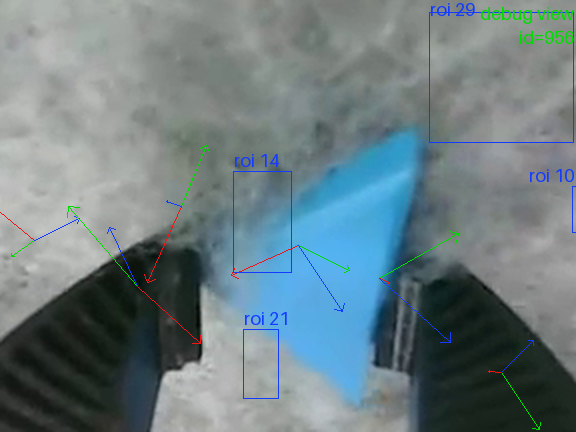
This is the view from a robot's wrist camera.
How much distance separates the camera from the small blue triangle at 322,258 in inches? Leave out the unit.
4
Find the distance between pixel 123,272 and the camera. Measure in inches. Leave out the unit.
4
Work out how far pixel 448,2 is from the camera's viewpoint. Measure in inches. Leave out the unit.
4
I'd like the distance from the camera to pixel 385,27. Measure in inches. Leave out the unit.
4
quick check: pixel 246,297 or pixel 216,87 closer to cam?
pixel 216,87
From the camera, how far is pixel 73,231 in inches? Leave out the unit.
5
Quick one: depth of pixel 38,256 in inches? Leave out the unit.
5
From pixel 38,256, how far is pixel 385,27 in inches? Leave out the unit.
2
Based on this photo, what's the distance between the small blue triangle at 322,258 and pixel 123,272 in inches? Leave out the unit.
1
